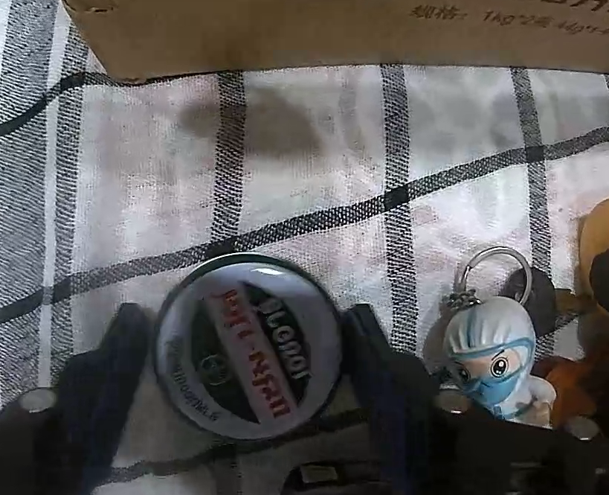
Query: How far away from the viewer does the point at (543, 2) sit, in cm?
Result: about 9.4 centimetres
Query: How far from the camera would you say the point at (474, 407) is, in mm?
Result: about 83 millimetres
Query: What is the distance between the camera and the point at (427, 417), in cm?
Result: about 8.2 centimetres
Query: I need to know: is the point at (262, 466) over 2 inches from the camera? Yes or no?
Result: yes
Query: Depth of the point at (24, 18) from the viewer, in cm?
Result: about 12.2 centimetres
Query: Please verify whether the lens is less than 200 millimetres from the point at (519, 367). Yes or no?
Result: yes
